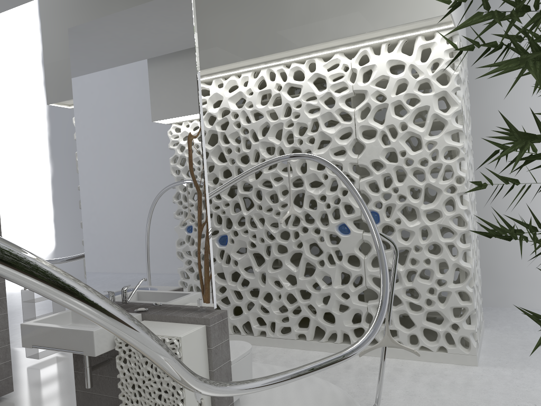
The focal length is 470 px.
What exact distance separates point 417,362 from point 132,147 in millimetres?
3317

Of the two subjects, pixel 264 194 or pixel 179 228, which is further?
pixel 264 194

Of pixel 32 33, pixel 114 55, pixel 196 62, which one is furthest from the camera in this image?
pixel 32 33

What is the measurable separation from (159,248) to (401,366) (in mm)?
2698

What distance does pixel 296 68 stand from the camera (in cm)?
503

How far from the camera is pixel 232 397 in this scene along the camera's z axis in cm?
293

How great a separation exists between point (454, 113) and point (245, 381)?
130 inches

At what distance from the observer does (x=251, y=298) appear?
213 inches

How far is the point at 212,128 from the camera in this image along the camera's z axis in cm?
552

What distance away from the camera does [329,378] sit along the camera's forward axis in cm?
427

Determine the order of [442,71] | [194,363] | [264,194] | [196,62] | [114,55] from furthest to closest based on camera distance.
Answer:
[264,194] → [442,71] → [114,55] → [196,62] → [194,363]

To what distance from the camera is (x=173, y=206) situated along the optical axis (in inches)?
119

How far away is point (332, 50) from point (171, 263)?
2.90 m

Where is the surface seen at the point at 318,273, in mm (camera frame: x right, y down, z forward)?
(510, 753, 5000)

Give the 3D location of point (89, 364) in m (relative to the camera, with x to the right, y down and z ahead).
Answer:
(-1.15, 1.03, 2.99)

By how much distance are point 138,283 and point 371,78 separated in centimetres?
301

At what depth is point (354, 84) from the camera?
4.72 metres

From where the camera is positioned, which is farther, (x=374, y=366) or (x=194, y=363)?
(x=374, y=366)

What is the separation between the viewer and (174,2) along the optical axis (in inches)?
116

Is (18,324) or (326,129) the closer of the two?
(326,129)

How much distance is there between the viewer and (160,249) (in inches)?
121

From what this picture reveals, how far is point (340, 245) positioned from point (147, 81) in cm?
267

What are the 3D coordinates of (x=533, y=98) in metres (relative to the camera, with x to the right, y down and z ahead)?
(3.36, -1.33, 5.98)
